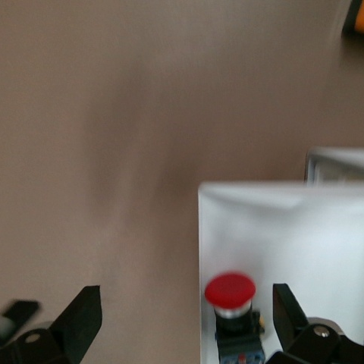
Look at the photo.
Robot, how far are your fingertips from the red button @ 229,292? 70 mm from the fingertips.
